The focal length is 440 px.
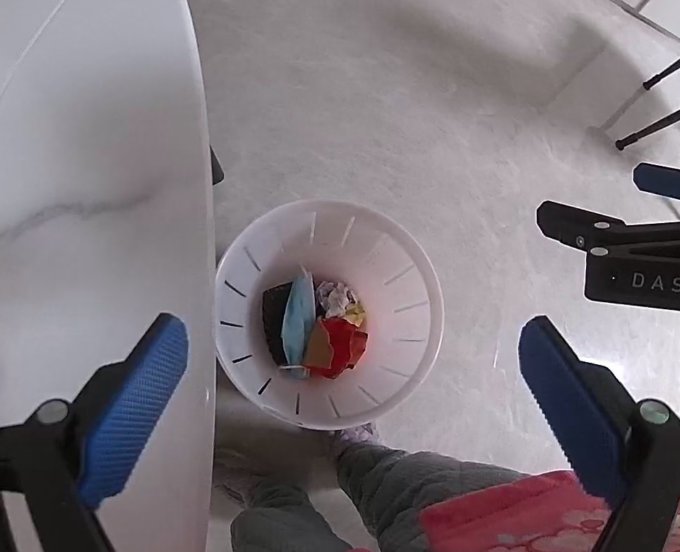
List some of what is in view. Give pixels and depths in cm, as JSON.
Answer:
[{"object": "white slotted trash bin", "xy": [395, 257], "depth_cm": 51.9}, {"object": "white table", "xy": [63, 115], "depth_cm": 22.8}]

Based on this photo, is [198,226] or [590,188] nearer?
[198,226]

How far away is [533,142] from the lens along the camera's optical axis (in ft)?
3.709

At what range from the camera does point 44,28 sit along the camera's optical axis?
235 millimetres

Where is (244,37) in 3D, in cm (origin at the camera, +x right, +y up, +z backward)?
(-27.6, 66.1, -106.7)

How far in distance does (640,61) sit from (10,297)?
199.4 cm

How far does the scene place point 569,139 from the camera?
115.4 centimetres

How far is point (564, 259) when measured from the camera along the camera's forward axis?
42.47 inches

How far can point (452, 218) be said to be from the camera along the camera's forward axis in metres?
1.053

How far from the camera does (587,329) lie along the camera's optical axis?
1053 mm

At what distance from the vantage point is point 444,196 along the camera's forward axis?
106.0 centimetres

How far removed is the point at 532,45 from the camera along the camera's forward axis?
3.956 feet

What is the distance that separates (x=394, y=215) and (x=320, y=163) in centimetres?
21.9

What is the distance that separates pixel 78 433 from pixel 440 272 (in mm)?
999

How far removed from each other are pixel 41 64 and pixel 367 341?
56.3cm

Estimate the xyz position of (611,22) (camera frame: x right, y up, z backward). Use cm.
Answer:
(113.7, 100.8, -131.3)

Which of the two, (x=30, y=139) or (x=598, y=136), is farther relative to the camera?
(x=598, y=136)

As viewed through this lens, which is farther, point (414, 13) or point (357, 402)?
point (414, 13)
